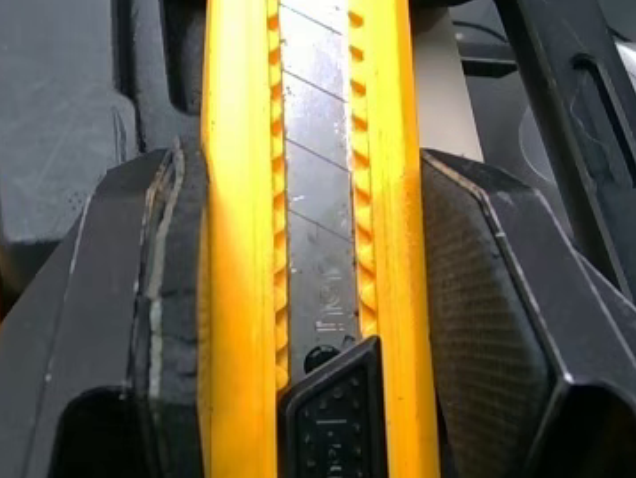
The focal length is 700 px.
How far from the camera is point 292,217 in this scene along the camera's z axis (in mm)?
92

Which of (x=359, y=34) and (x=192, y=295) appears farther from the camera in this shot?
(x=359, y=34)

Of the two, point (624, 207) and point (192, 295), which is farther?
point (624, 207)

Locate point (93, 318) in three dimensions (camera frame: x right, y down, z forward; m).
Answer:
(-0.020, 0.007, 0.061)

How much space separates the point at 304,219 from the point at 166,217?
2.2 centimetres

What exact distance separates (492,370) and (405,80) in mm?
45

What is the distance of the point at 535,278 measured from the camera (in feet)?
0.22

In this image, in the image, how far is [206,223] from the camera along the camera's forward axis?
3.22 inches

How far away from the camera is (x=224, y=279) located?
0.280 ft

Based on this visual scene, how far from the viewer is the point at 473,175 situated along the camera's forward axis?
0.08 m

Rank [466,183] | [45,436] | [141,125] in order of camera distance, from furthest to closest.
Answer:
[141,125]
[466,183]
[45,436]

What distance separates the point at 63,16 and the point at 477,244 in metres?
0.09

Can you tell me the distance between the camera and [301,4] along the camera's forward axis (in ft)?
0.33

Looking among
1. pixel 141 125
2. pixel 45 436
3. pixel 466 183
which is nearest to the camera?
pixel 45 436

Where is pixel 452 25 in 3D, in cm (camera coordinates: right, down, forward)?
(2.9, -4.7, 15.6)

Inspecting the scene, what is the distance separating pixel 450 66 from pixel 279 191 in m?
0.07

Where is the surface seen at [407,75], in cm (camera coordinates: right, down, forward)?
(1.2, -2.3, 9.9)

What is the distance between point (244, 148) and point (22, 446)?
0.05 metres

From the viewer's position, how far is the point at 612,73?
13.0 cm

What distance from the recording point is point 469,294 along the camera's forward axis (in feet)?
0.25

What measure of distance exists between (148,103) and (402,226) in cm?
5.8

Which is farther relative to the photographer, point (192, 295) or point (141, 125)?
point (141, 125)

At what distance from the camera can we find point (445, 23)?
156 mm
